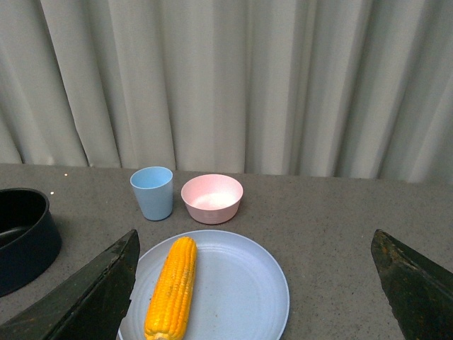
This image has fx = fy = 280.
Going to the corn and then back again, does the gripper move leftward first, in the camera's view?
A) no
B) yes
B)
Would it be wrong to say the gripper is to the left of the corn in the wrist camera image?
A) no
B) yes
B)
